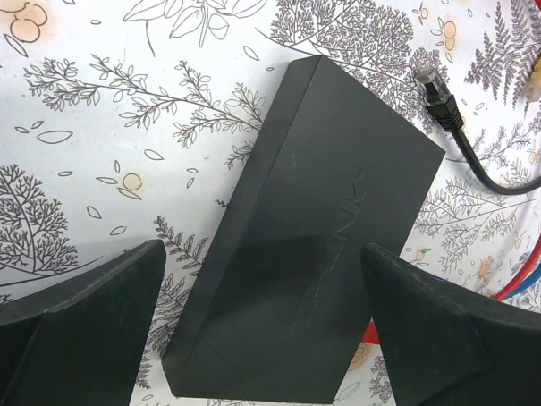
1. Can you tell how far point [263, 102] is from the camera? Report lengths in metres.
roughly 0.165 metres
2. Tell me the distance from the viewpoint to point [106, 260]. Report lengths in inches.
roughly 5.8 inches
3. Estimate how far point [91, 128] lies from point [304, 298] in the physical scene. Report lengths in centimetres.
roughly 12.0 centimetres
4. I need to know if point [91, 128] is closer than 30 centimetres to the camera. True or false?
true
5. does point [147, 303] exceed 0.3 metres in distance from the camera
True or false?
false
